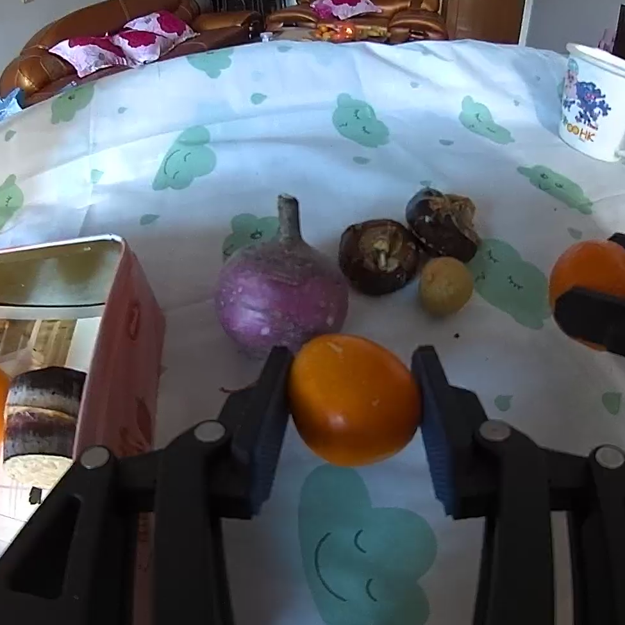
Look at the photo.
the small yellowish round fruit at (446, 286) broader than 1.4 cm Yep.
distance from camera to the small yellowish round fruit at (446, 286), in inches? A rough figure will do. Looks like 7 in.
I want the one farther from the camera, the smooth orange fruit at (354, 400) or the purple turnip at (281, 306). It's the purple turnip.
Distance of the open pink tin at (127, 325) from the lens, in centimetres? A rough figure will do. Looks like 12 cm.
